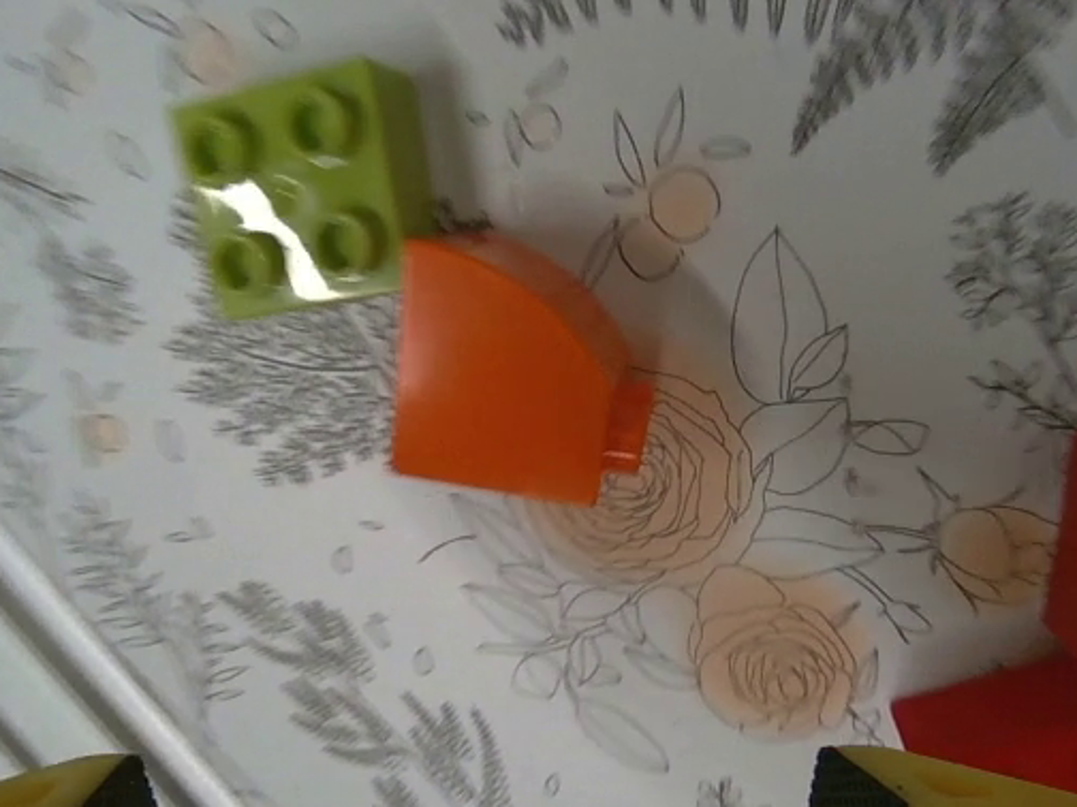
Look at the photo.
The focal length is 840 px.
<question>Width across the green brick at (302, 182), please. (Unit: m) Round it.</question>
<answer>Approximately 0.04 m.</answer>
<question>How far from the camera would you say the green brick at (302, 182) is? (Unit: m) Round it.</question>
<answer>It's about 0.12 m away.</answer>
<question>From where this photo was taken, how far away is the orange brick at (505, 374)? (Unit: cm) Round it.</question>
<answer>It's about 11 cm away.</answer>
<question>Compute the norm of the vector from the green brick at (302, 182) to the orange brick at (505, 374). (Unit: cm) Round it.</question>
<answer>Around 4 cm.</answer>
